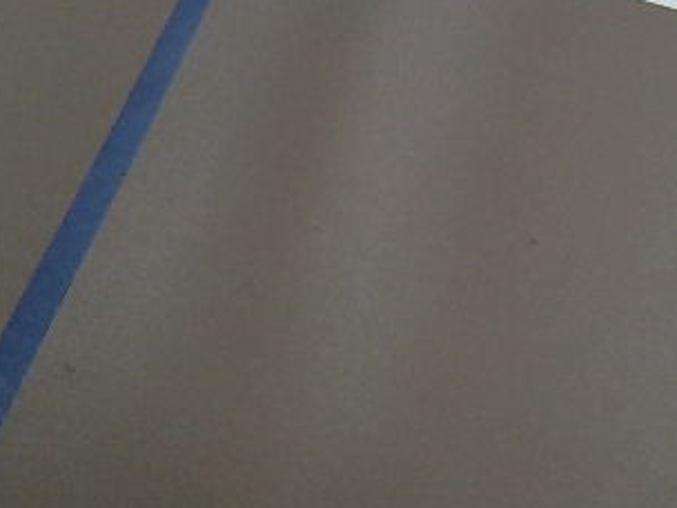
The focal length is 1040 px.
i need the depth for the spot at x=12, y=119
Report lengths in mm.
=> I'd estimate 308 mm.
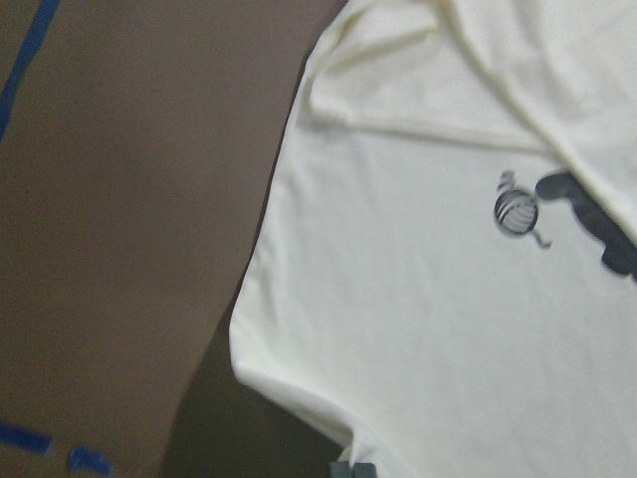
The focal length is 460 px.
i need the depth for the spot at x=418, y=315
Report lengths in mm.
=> I'd estimate 307 mm.
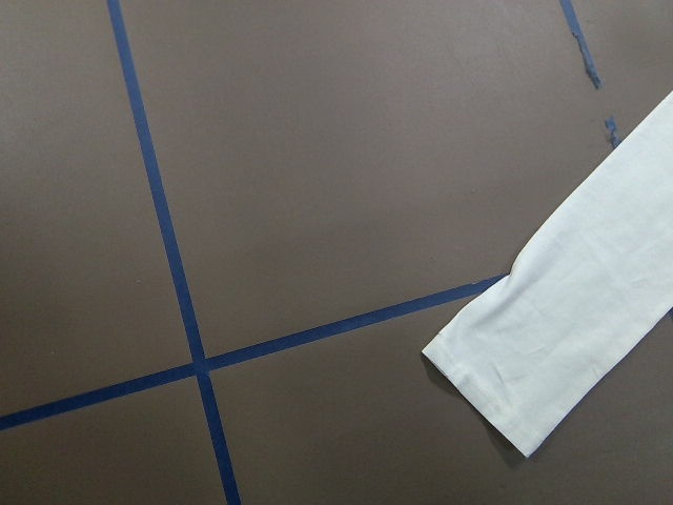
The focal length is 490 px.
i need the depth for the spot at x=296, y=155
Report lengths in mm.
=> I'd estimate 414 mm.
